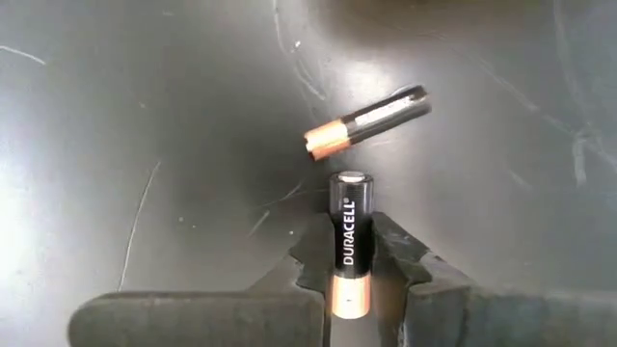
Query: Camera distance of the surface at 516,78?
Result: Roughly 11.6 cm.
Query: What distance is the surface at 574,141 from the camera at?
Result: Close to 12.2 cm.
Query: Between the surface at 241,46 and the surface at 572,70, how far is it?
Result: My estimate is 12.3 cm.
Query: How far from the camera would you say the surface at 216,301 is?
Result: Looks like 3.6 cm.
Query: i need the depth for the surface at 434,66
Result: 11.4 cm.
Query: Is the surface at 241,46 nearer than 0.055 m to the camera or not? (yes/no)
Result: No.
